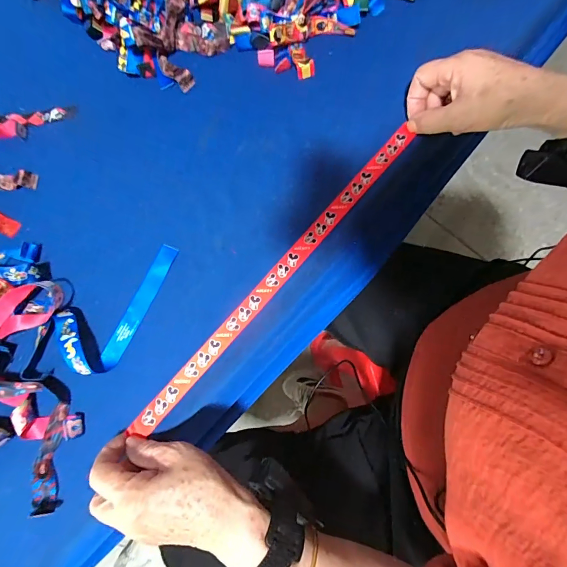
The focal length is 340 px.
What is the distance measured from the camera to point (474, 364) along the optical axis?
26.6 centimetres

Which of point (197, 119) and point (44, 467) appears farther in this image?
point (197, 119)

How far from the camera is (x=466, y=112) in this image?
13.28 inches

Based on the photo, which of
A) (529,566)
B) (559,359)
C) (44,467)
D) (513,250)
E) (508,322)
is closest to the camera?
(529,566)

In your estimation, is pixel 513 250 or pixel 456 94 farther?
pixel 513 250

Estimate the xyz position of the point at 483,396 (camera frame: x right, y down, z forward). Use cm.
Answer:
(13.7, 7.8, 24.3)

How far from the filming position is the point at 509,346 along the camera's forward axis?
25.5cm

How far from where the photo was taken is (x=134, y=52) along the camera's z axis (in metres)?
0.429

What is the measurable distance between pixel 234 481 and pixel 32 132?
47.6cm

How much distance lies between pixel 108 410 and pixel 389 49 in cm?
59.0

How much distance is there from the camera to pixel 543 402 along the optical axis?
218 mm

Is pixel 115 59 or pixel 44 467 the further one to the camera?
pixel 115 59

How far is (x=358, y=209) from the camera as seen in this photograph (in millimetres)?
399

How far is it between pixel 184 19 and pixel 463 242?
104.1 cm

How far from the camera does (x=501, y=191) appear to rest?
3.780ft

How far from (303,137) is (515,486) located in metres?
0.380

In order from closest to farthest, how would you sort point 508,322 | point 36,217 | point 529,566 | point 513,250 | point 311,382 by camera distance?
point 529,566, point 508,322, point 36,217, point 311,382, point 513,250

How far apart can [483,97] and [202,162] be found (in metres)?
0.296

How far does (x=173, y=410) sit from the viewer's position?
350mm

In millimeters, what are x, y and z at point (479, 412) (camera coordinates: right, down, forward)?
(132, 88, 239)

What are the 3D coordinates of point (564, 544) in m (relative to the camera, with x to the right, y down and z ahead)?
(0.135, 0.126, 0.172)

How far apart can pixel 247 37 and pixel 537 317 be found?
0.440 m

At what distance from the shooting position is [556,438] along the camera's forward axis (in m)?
0.202
